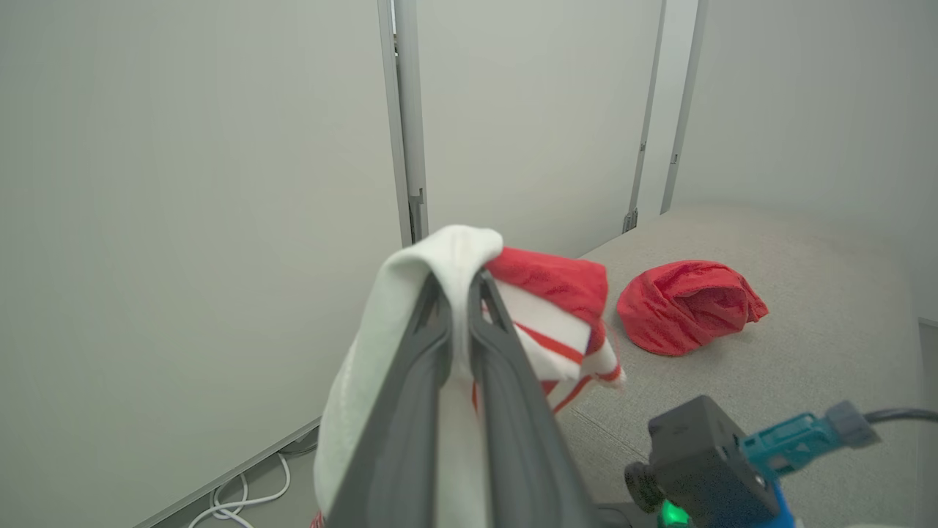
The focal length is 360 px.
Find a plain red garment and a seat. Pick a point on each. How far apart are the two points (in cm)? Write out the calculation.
Plain red garment: pixel (689, 305), depth ≈ 45.3 cm
Seat: pixel (807, 352), depth ≈ 45.2 cm
Gap across the image ≈ 17.4 cm
Depth gap = 45.3 − 45.2 = 0.1 cm
Distance = √(gap across the image² + depth gap²) = √(17.4² + 0.1²) = 17.4 cm
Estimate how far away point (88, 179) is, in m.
0.411
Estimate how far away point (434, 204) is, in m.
0.798
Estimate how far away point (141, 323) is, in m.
0.488
